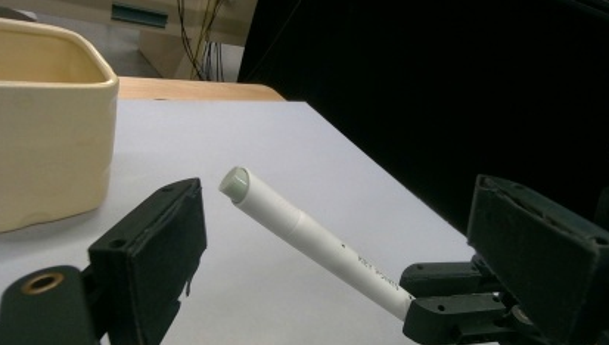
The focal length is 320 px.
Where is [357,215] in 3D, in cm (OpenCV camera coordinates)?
(6.3, 5.2, 38.2)

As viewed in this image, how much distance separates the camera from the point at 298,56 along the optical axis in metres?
1.523

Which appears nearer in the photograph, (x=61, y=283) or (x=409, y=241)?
(x=61, y=283)

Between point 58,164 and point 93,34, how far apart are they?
214.3 cm

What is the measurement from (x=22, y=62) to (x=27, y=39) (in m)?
0.016

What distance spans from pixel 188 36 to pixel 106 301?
1.661 meters

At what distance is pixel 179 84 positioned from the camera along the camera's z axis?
507mm

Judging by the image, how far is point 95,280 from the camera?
0.065 meters

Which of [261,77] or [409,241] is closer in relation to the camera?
[409,241]

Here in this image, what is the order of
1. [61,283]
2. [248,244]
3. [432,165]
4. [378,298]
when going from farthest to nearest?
[432,165]
[248,244]
[378,298]
[61,283]

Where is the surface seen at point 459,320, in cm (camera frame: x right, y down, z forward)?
(6.6, 6.3, 13.5)

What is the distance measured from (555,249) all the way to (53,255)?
10.24 inches

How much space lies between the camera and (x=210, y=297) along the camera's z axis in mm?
228

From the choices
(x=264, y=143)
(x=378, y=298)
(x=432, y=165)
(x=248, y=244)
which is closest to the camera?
(x=378, y=298)

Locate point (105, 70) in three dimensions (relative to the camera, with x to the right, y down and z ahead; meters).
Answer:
(-0.125, -0.064, 0.199)

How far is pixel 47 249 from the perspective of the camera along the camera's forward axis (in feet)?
0.682

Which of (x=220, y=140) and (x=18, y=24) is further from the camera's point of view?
(x=220, y=140)

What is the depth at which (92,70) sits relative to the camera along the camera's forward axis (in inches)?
8.34

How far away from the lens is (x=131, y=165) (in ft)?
0.977

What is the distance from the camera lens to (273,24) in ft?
4.460

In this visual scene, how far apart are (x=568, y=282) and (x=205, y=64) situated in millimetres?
1807

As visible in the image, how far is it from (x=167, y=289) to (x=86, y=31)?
232.1cm

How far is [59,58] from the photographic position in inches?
8.72
